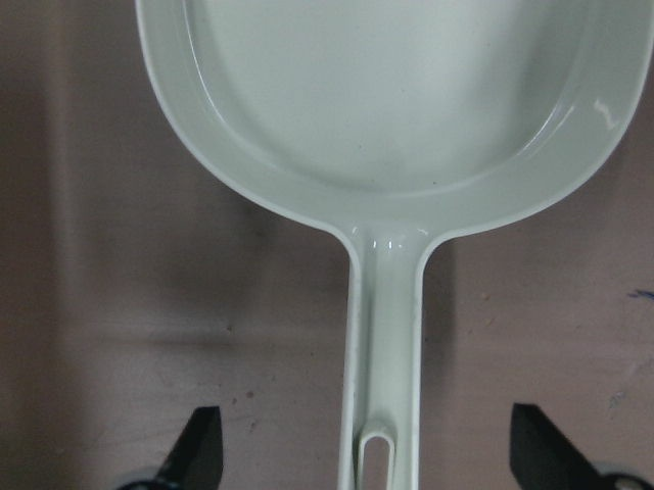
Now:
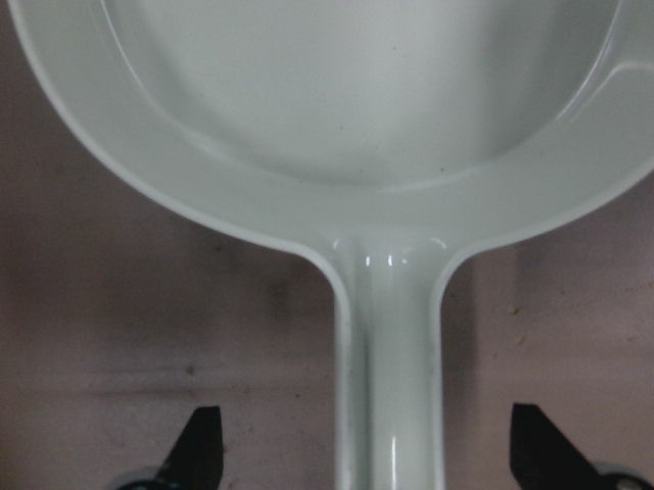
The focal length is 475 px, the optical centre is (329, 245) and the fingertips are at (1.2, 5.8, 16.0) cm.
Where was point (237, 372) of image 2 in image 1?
[266, 331]
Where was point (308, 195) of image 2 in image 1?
[332, 196]
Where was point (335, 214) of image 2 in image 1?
[352, 211]
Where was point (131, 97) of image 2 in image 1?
[207, 114]
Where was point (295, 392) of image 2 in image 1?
[310, 351]
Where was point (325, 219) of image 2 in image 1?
[345, 213]
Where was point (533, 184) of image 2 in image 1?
[499, 196]
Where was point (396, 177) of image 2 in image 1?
[399, 186]
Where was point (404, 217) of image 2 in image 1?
[402, 215]
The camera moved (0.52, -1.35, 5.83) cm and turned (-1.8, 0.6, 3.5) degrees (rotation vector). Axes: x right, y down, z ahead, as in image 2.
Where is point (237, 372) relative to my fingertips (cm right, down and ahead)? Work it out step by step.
Match in image 1: (266, 331)
Lens distortion: small
Without the rotation = (266, 331) rotated by (1.8, -0.6, -3.5) degrees = (266, 320)
Disparity in y = 320 - 372 = -52 px
Pixels from centre = 320 - 245 = 75 px
Depth = (focal length * move down - pixels from centre * move ahead) / disparity = (475 * (-1.35) - 75 * 5.83) / (-52) = (-641.25 - 437.25) / (-52) = -1078.5 / (-52) = 20.7 cm
Right of the camera = (x - centre x) * depth / focal length = (237 - 329) * 20.7 / 475 = -4.0 cm
Down from the camera = (y - centre y) * depth / focal length = (372 - 245) * 20.7 / 475 = 5.5 cm
From the fingertips = (right, down, depth) - fingertips = (-4.0, 5.5, 20.7) - (1.2, 5.8, 16.0) = (-5.2, -0.3, 4.7) cm
Is that point where the fingertips would close? no
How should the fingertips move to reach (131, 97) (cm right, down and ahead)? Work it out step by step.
Match in image 1: (207, 114)
Lens distortion: small
Without the rotation = (207, 114) rotated by (1.8, -0.6, -3.5) degrees = (192, 105)
Disparity in x = 192 - 131 = 61 px
Pixels from centre = 192 - 329 = -137 px
Depth = (focal length * move right - pixels from centre * move ahead) / disparity = (475 * 0.52 - (-137) * 5.83) / 61 = (247 - (-798.71)) / 61 = 1045.71 / 61 = 17.1 cm
Right of the camera = (x - centre x) * depth / focal length = (131 - 329) * 17.1 / 475 = -7.1 cm
Down from the camera = (y - centre y) * depth / focal length = (97 - 245) * 17.1 / 475 = -5.3 cm
From the fingertips = (right, down, depth) - fingertips = (-7.1, -5.3, 17.1) - (1.2, 5.8, 16.0) = (-8.3, -11.1, 1.1) cm
Is that point where the fingertips would close? no
